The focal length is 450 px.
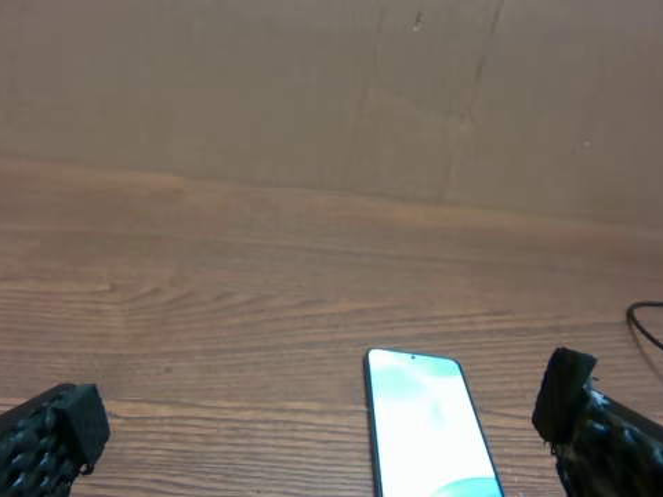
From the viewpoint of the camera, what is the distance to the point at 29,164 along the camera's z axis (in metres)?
0.53

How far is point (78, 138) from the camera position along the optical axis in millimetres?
546

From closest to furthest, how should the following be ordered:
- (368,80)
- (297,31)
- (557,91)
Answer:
(297,31) < (368,80) < (557,91)

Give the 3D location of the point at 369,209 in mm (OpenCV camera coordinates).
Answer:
(50, -52, 604)

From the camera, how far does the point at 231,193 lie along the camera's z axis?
1.855 feet

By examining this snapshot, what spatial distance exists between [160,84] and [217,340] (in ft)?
1.15

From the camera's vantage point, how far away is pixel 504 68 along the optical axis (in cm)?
59.0

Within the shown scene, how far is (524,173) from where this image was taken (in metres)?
0.67

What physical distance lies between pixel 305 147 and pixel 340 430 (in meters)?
0.40

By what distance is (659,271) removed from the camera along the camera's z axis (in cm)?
60.4

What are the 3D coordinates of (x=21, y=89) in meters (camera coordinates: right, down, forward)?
(-0.367, -0.189, 0.508)

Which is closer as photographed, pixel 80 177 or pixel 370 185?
pixel 80 177

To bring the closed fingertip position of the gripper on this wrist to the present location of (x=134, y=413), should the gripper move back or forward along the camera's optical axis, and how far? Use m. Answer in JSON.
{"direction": "forward", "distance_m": 0.177}

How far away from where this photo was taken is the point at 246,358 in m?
0.33

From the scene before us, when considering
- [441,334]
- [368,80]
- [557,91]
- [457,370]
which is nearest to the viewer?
[457,370]

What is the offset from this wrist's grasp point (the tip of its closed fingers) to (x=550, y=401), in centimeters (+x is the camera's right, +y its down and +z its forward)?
(5.3, -0.1, 0.3)

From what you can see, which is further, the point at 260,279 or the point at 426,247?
the point at 426,247

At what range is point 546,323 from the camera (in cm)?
44.7

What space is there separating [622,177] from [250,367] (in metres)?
0.65

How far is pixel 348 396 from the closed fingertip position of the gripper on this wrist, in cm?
23.4

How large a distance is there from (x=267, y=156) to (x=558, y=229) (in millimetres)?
429

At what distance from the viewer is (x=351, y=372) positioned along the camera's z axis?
34.0 centimetres

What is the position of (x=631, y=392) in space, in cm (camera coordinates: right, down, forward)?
(24.8, 12.0, 38.3)

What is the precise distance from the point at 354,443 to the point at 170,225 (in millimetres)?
301

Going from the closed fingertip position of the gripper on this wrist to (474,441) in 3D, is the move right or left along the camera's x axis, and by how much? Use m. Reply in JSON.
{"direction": "right", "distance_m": 0.099}

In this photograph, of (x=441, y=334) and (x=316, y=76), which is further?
(x=316, y=76)
